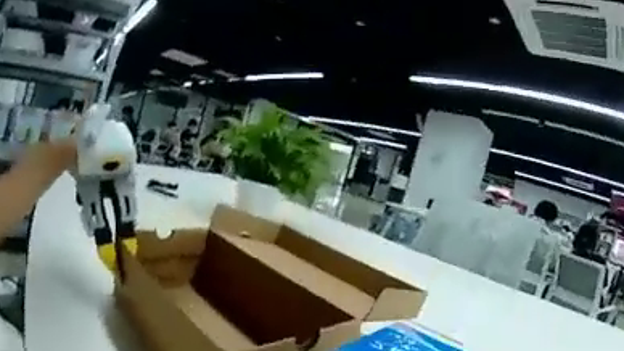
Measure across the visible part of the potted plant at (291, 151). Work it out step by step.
Physical span ≈ 27.8 cm
Edges: (234, 173), (323, 140)
Apparent span = √((323 - 234)² + (173 - 140)²) = 95 px
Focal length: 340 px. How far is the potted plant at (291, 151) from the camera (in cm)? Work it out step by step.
Depth = focal length · physical span / apparent span = 340 · 27.8 / 95 = 99.5 cm
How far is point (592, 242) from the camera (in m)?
2.178
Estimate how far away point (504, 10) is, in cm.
224.0
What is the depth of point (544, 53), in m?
2.415
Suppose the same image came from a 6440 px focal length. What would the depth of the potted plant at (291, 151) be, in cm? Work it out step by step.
Depth = focal length · physical span / apparent span = 6440 · 27.8 / 95 = 1884.5 cm
